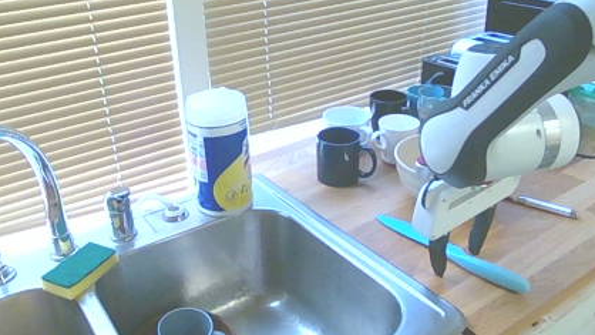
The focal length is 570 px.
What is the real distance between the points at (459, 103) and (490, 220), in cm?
33.5
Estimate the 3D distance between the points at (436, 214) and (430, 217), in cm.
0.8
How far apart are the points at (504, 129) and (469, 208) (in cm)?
26.1
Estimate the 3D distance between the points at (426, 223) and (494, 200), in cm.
14.1
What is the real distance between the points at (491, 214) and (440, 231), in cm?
13.4
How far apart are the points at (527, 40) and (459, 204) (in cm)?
31.8
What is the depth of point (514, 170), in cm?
62.5
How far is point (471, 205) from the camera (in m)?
0.790
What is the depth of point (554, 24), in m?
0.487
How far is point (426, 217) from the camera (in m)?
0.751
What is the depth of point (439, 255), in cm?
81.5
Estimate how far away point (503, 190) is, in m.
0.827
